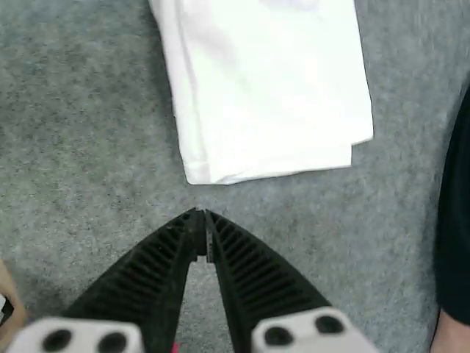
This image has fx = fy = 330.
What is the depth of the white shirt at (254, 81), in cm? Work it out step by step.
Physical span ≈ 15.7 cm
Endpoints: (172, 94), (363, 66)
Apparent span = √((363 - 172)² + (94 - 66)²) = 193 px
Depth = focal length × physical span / apparent span = 330 × 15.7 / 193 = 26.8 cm
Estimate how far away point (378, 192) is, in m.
0.32
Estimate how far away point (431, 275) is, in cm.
36.1
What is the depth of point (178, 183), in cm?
26.7
